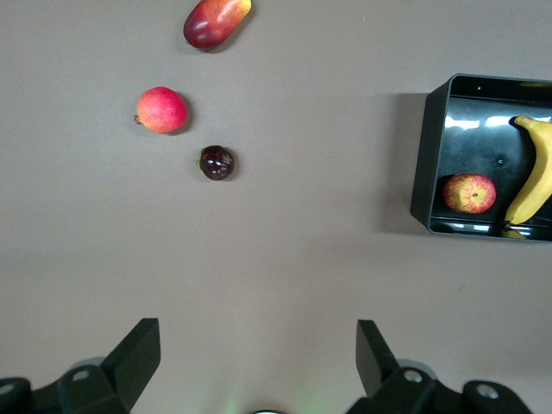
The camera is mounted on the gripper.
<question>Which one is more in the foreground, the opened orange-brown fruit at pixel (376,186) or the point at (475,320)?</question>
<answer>I can't answer that: there isn't an opened orange-brown fruit in the photo.</answer>
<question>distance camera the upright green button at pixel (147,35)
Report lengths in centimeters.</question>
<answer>I don't see the upright green button anywhere in the frame.</answer>
<question>In three-dimensional space, how far apart are the larger plain red fruit at pixel (160,110) and the point at (48,296)? Report lengths in centimeters.</question>
<answer>Best guess: 44.7 centimetres.</answer>
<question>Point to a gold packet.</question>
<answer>This photo doesn't show any gold packet.</answer>
<question>Locate a dark plum and estimate the distance from the camera (centimeters).</question>
<answer>(216,162), 56.3 centimetres</answer>
<question>What's the z-distance of the point at (533,310) from the camera? Report lengths in centimeters.</question>
<answer>Roughly 64.8 centimetres from the viewpoint.</answer>
<question>Find the small streaked red apple and give the pixel.</question>
<answer>(471,193)</answer>
<question>Find a yellow banana. Give the pixel, then the depth in centimeters.</question>
<answer>(535,172), 58.7 centimetres</answer>
